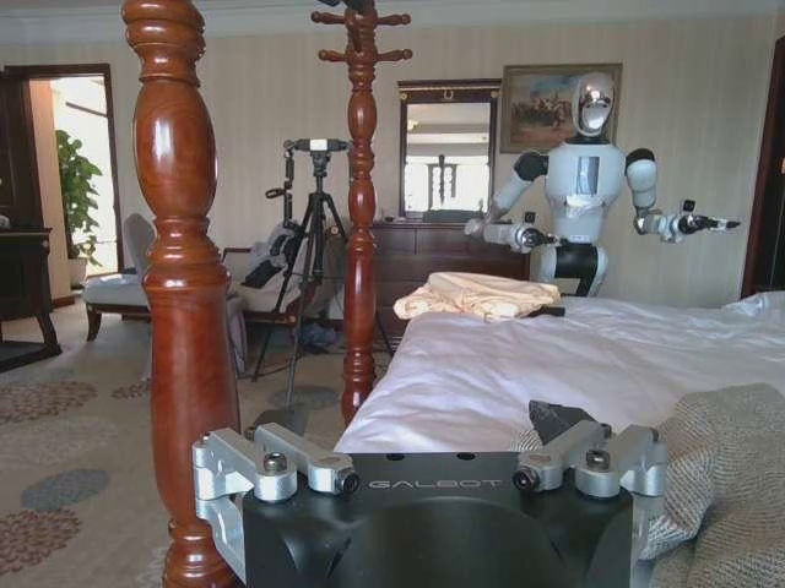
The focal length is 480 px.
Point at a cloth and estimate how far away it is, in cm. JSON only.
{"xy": [488, 297], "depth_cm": 143.5}
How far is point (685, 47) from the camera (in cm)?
330.4
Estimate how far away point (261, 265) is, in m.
3.591
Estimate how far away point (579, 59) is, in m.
3.408
